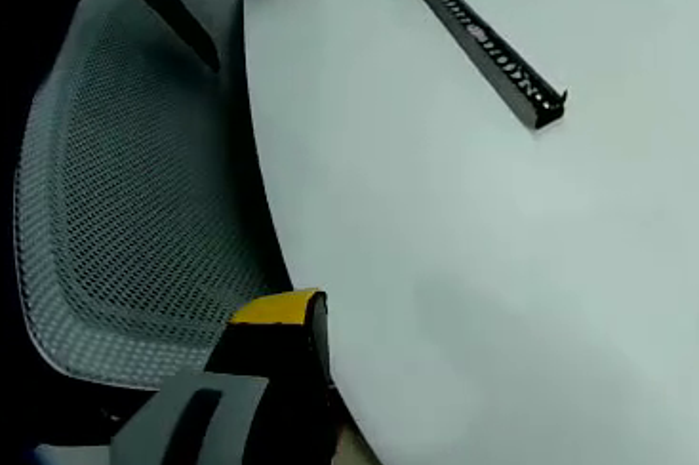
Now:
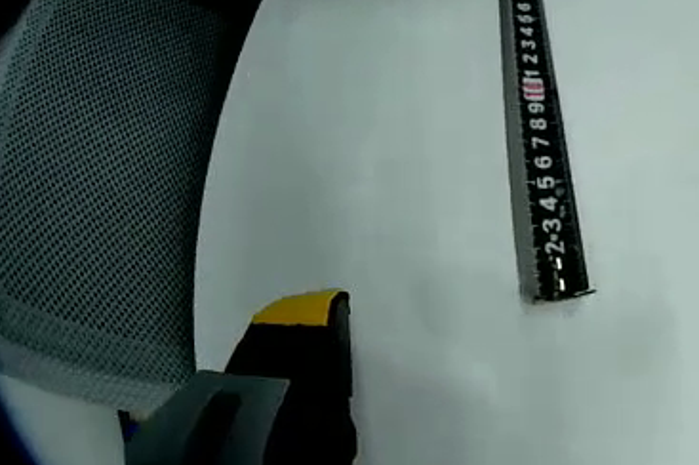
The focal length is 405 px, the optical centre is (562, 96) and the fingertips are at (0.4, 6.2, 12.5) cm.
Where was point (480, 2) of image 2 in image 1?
[418, 22]
